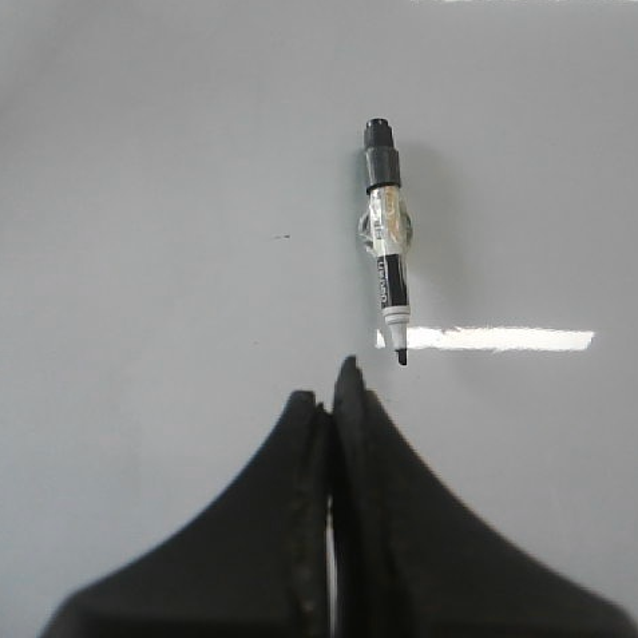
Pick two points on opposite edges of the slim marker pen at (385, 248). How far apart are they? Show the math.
Actual span ≈ 12.2 cm
Edges: (385, 119), (385, 339)
Apparent span = 339 − 119 = 220 px
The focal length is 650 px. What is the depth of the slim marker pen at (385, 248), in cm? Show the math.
Distance from the camera = focal length × actual span / apparent span = 650 × 12.2 / 220 = 36.0 cm
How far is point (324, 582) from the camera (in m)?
0.071
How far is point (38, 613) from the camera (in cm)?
34.5
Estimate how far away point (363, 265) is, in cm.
37.3
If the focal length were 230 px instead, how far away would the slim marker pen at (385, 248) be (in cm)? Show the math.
Distance from the camera = focal length × actual span / apparent span = 230 × 12.2 / 220 = 12.8 cm
